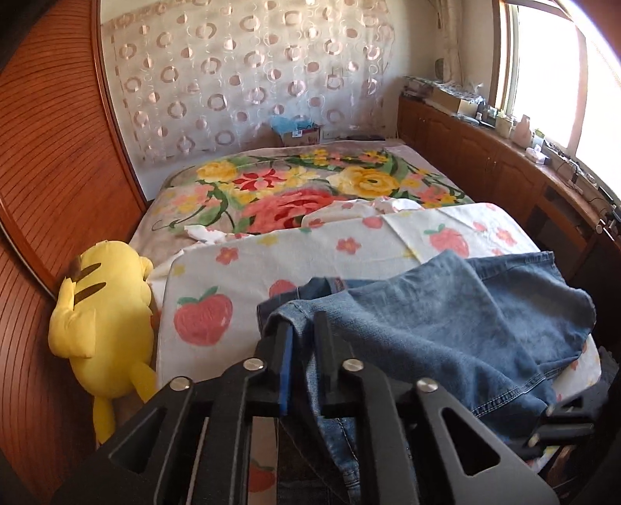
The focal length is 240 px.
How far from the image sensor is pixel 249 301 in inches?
11.05

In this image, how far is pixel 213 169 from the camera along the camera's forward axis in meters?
1.103

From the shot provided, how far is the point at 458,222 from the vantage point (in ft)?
1.224

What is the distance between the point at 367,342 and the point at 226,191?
3.197ft

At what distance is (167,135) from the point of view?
5.022 ft

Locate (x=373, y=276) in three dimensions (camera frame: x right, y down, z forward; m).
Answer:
(0.087, 0.019, 0.295)

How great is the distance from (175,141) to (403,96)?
6.772ft

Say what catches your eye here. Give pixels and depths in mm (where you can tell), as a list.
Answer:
- cardboard box (299, 134): 1650 mm
- wooden cabinet (485, 155): 1126 mm
- yellow plush toy (105, 311): 349 mm
- wooden wardrobe (51, 163)
- floral blanket (311, 187): 983 mm
- strawberry-print cover (272, 264): 318 mm

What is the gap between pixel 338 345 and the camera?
9.0 centimetres

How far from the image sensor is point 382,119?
6.072ft

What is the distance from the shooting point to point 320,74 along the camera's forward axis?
58.85 inches

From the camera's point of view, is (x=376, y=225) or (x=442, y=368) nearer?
(x=442, y=368)

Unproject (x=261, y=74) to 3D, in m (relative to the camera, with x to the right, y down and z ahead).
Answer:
(-0.331, -1.430, 1.410)

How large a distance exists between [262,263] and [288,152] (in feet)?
3.569

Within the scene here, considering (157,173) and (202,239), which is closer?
(202,239)

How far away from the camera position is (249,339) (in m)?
0.247

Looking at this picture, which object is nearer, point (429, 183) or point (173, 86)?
point (429, 183)

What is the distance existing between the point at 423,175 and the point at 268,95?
1.336 metres
